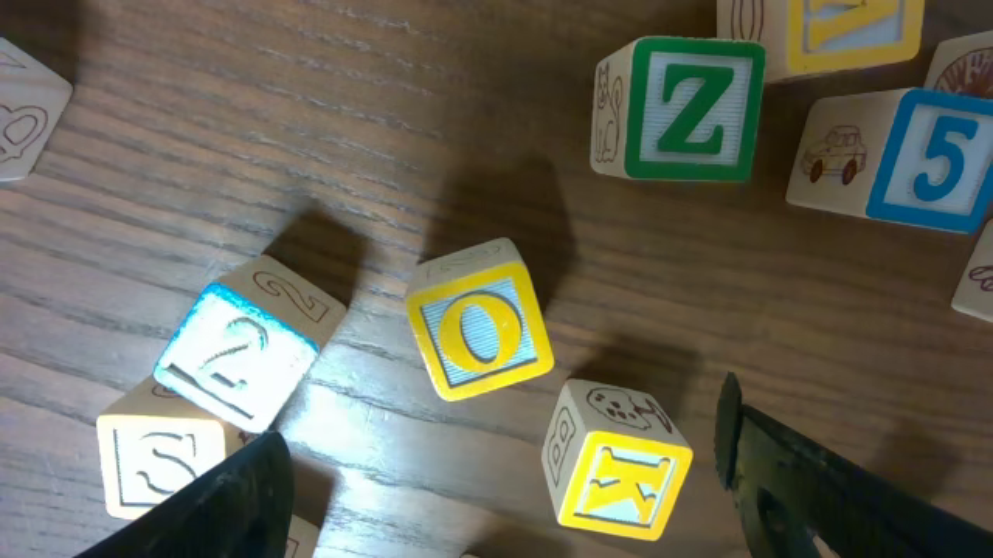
<question>In the horizontal range covered by the block at [474, 312] and the cube at [677, 95], is the block at [474, 312] at the right or left end? Format: JSON</question>
<answer>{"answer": "left"}</answer>
<question>If the block at [474, 312] were moved halfway toward the cube at [677, 95], would it then be left of the cube at [677, 95] in the camera's view? Format: JSON</question>
<answer>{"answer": "yes"}</answer>
<question>Ranking the objects by how close they appear to the image's bottom edge, closest first, does the block at [474, 312] rank above the cube at [677, 95]? Format: JSON</question>
<answer>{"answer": "yes"}</answer>
